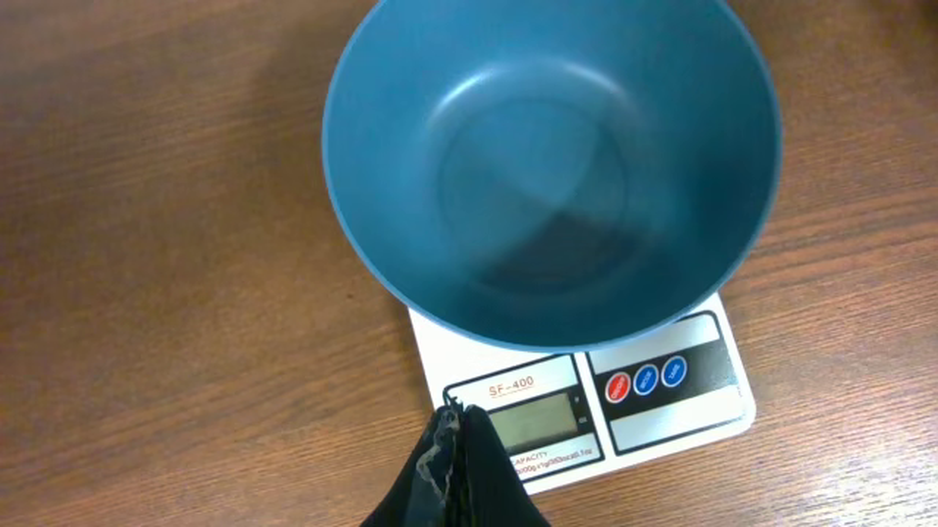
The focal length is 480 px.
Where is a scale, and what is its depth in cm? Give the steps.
Location: (597, 410)
Opposite edges: (434, 404), (749, 387)
Span in pixels = √((749 - 434)² + (404 - 387)²) = 315 px
Actual span ≈ 15.6 cm
Depth = focal length · actual span / span in pixels = 480 · 15.6 / 315 = 23.8 cm
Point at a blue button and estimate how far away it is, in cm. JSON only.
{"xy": [676, 366], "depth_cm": 23.4}
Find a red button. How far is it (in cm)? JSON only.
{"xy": [620, 382], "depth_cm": 23.4}
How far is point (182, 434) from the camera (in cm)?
26.2
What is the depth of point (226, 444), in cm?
26.0
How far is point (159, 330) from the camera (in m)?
0.275
